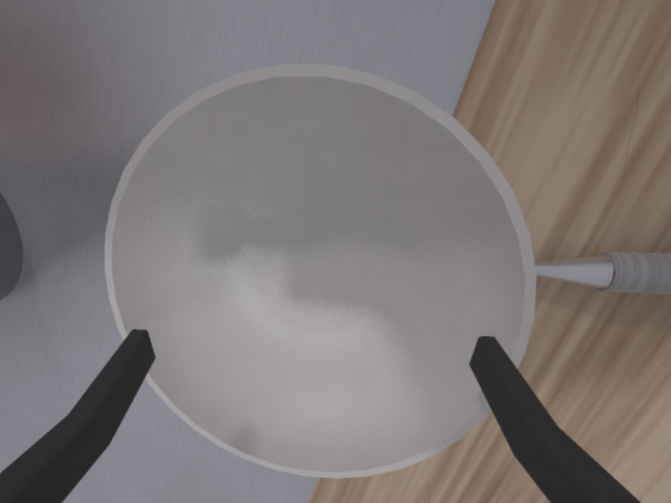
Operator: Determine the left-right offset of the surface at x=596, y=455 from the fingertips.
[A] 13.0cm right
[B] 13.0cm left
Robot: A
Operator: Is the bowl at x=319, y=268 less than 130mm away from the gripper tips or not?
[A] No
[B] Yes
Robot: B
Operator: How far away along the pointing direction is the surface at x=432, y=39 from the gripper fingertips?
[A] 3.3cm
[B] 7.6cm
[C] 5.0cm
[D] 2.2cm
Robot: B
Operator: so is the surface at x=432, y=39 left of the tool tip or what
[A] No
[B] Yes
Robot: A
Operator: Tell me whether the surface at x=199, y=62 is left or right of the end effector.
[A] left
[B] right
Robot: A
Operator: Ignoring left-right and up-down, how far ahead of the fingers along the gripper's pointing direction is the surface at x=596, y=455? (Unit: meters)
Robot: 0.019m
